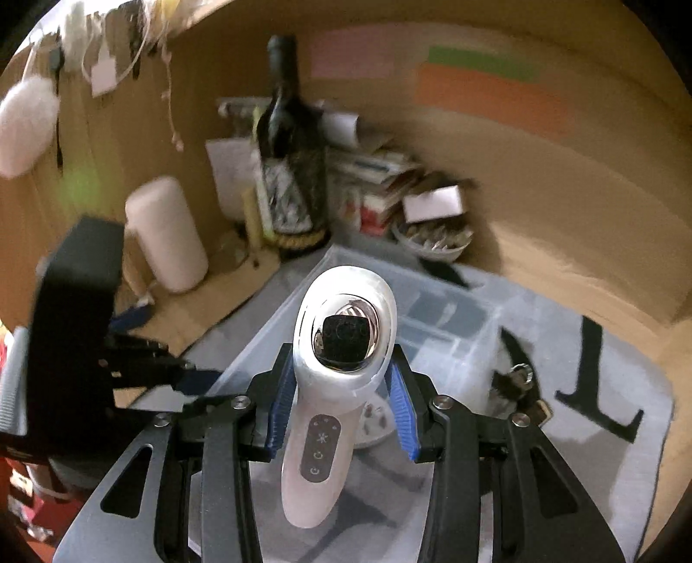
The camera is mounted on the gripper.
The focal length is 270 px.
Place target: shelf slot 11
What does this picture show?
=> A gripper holds a pale handheld device above a clear plastic bin on a cluttered surface, with a bottle, papers and other items behind it.
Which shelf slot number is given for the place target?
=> The place target is shelf slot 11.
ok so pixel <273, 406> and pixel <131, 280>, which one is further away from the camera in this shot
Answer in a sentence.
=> Pixel <131, 280> is more distant.
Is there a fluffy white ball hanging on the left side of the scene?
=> Yes, a fluffy white ball hangs on the left.
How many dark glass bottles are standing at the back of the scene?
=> One
